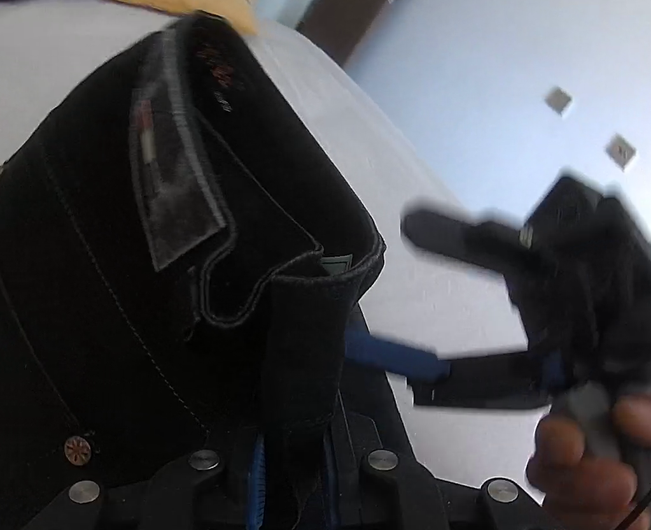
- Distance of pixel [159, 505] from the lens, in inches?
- ~2.5 inches
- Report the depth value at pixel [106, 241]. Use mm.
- ~116 millimeters
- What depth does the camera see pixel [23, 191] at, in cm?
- ~11.6 centimeters
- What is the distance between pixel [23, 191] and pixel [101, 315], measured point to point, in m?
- ~0.061 meters
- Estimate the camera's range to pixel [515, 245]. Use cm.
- ~15.7 centimeters
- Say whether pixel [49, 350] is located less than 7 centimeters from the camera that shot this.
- no
